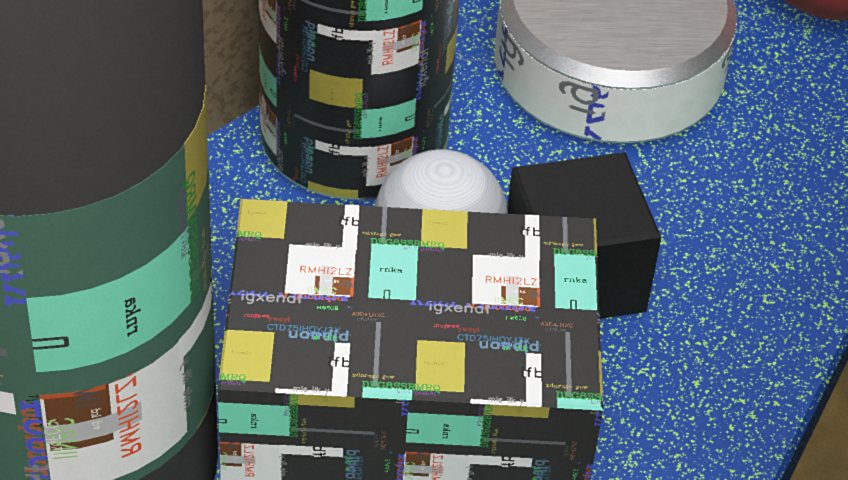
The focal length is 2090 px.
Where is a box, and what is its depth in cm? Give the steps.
Pixel: (409, 345)
Endpoints: (224, 339), (599, 339)
Span in pixels = 599 - 224 = 375 px
Physical span ≈ 10.7 cm
Depth = focal length × physical span / span in pixels = 2090 × 10.7 / 375 = 59.6 cm
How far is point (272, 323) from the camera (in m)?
0.598
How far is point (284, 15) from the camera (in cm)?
66.4
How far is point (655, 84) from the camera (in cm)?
71.9
